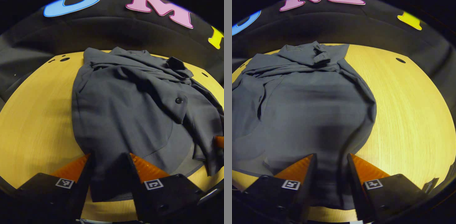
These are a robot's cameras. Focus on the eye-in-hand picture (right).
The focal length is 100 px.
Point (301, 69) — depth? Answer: About 23.3 centimetres
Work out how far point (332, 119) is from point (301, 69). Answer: About 18.8 centimetres
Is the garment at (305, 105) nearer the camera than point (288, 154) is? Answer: No
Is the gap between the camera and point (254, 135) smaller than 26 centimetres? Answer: Yes
